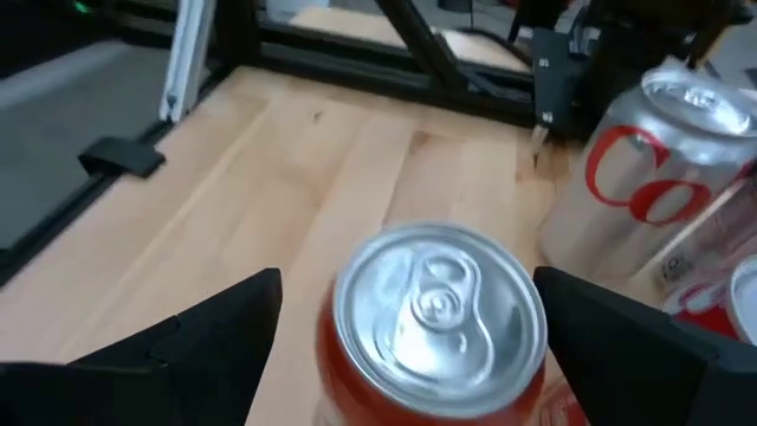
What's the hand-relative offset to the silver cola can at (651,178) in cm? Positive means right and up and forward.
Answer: [12.0, 0.9, 8.0]
